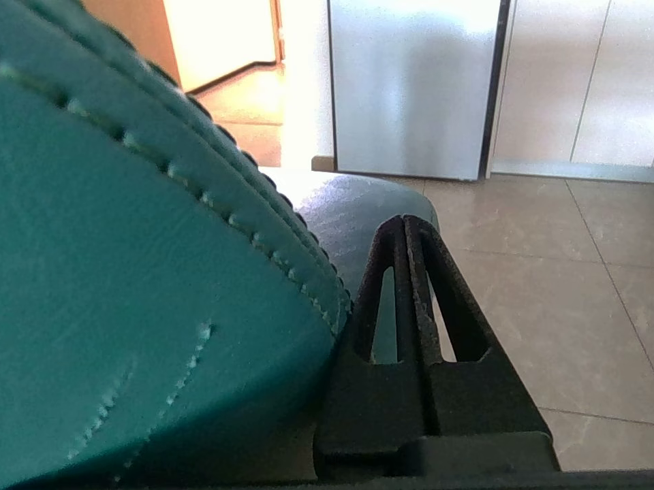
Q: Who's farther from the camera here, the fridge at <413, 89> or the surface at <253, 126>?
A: My answer is the surface at <253, 126>.
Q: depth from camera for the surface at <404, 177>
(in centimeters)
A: It's 191.1 cm away.
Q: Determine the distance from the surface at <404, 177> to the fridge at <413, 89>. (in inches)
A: Roughly 14.8 in in a straight line.
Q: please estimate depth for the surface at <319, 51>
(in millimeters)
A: 1783 mm.
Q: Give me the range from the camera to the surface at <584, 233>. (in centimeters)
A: It's roughly 147.8 cm from the lens.
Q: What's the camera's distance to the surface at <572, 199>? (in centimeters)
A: The surface at <572, 199> sits about 169.0 cm away.
